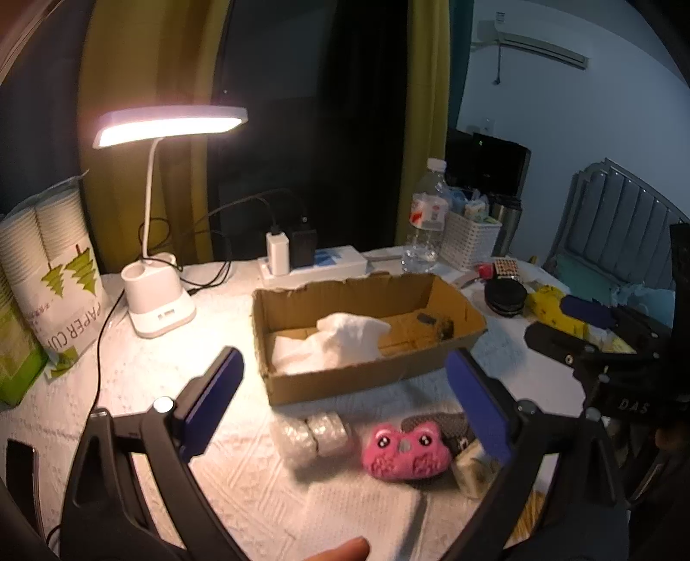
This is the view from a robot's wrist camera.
- If you measured straight from the surface at column 472, row 99 to the surface at column 328, row 213 with a ruler, what would you get, in cm?
- ~175.2 cm
- If you measured straight from the surface at column 540, row 305 to the surface at column 559, row 355 with a ruler, what would you get, in cm?
- It comes to 36.5 cm.
- Give the 3D distance separating the surface at column 352, row 358 and the surface at column 516, row 300. Measure in cm.
- Somewhere around 33.2 cm.
- How far away does the surface at column 559, row 355 sit from the point where this was shot, in cm?
- 11.1 cm, roughly.
- For the surface at column 473, row 437 and the surface at column 540, row 305, which is farther from the camera?
- That would be the surface at column 540, row 305.
